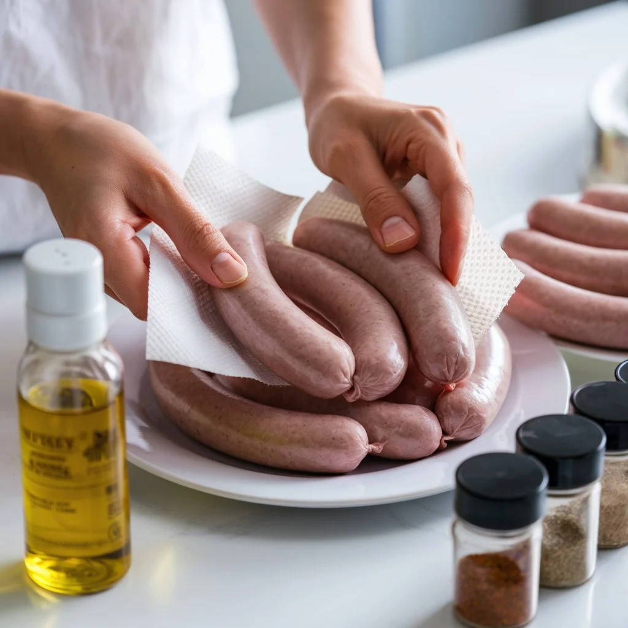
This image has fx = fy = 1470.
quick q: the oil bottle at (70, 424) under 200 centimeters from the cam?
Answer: yes
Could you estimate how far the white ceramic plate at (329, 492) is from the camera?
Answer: roughly 83.1 centimeters
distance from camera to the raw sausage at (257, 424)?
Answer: roughly 86.7 centimeters
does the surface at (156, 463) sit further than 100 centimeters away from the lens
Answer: no
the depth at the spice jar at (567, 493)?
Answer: roughly 76.1 centimeters
